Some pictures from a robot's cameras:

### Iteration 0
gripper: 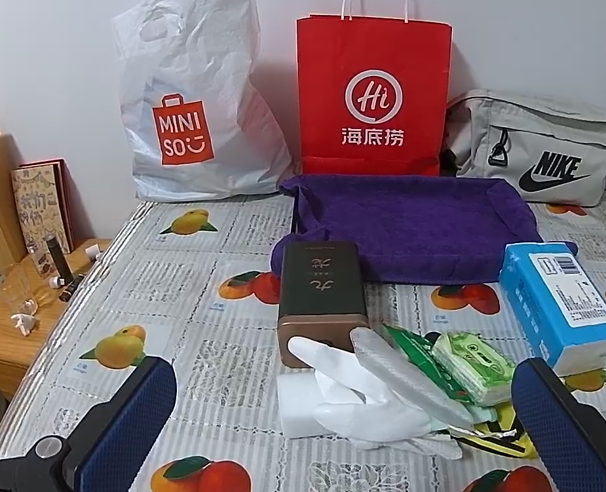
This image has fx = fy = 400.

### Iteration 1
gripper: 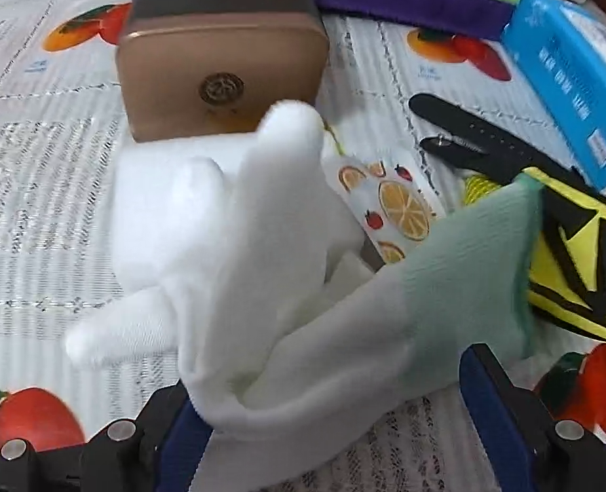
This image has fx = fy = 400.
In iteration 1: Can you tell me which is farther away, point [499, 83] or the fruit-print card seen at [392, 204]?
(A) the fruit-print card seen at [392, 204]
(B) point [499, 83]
B

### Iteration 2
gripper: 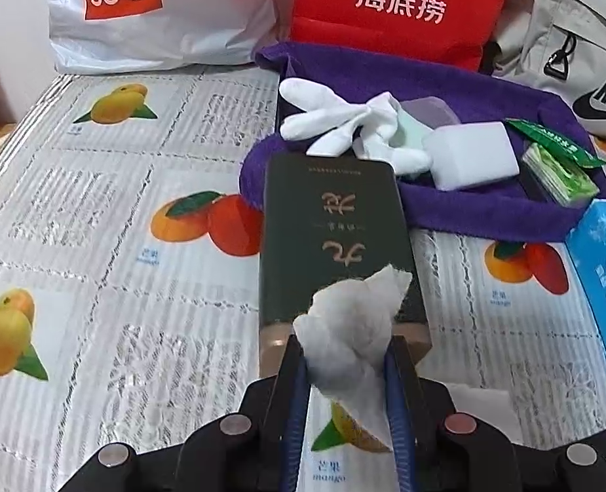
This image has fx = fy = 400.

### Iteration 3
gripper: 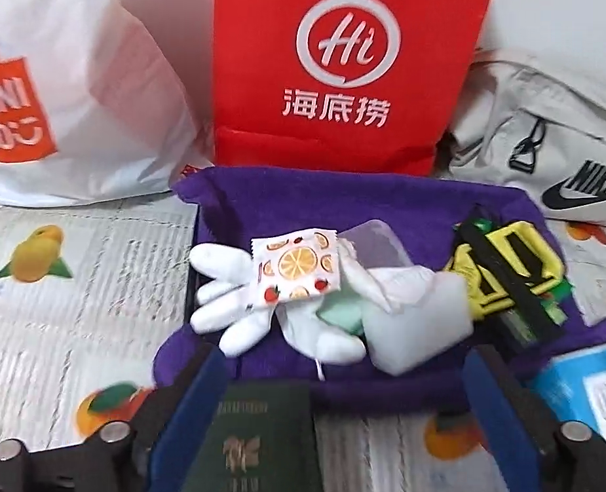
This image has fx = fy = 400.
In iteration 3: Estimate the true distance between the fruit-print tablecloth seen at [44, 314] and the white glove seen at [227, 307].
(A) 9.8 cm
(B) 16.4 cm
B
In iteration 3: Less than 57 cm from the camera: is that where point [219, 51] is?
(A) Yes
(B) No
A
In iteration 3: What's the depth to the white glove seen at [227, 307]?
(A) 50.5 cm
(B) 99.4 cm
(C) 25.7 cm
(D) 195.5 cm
C
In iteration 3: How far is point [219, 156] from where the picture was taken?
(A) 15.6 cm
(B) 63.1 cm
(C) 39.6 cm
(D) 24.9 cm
C
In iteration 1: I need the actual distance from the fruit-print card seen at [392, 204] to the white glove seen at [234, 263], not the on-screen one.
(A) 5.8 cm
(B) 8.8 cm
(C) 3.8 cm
B
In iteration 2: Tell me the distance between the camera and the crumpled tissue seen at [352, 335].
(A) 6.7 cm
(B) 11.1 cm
B
